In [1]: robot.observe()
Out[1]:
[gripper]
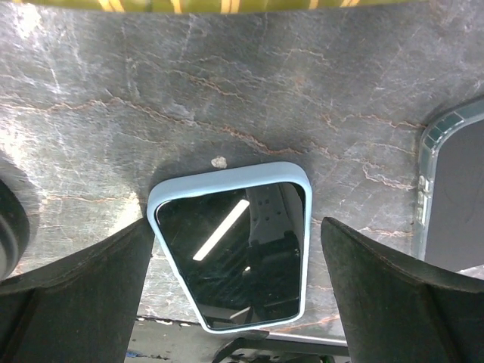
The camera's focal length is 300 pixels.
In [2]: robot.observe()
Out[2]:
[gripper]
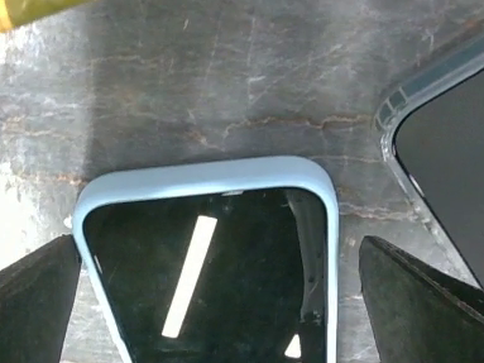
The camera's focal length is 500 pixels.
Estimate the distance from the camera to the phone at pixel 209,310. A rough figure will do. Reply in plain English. Roughly 6 inches from the viewpoint.
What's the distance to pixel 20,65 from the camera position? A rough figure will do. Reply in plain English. The depth is 5 inches.
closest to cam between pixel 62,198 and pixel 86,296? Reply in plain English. It's pixel 62,198.
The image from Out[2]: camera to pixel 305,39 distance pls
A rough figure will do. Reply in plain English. 5 inches.
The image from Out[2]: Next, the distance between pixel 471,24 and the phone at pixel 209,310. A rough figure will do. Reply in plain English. Just about 4 inches.
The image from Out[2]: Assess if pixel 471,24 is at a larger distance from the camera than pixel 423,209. no
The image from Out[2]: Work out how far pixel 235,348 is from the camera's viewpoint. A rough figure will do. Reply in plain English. Roughly 7 inches from the viewpoint.
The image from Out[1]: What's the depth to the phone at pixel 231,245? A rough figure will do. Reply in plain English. Its depth is about 6 inches.
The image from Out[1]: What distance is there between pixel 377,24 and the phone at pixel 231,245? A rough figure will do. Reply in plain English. I get 5 inches.
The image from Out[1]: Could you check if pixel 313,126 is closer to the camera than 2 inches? no
